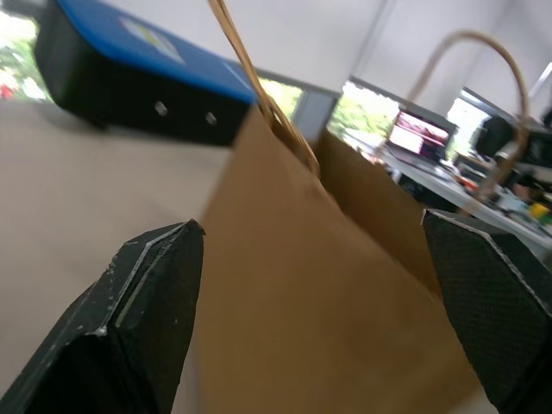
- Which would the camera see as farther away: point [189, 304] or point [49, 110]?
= point [49, 110]
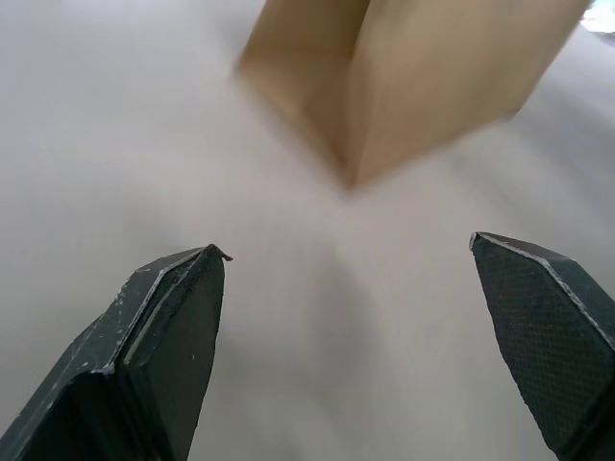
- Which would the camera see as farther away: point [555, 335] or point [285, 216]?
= point [285, 216]
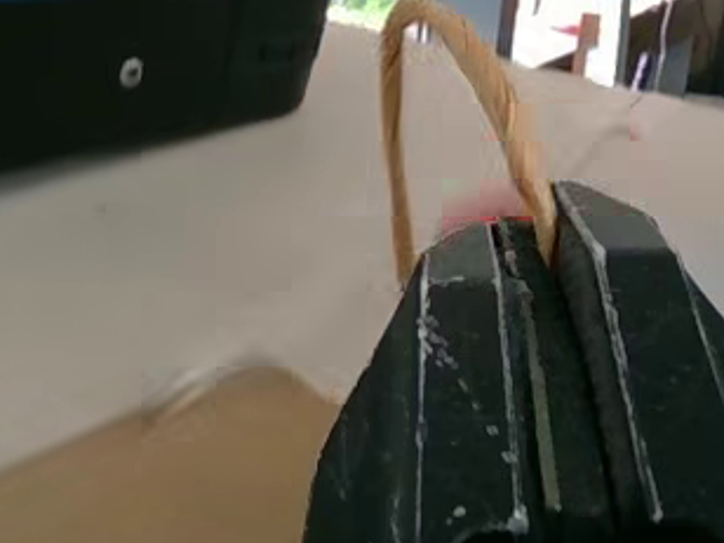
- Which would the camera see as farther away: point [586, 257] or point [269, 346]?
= point [269, 346]
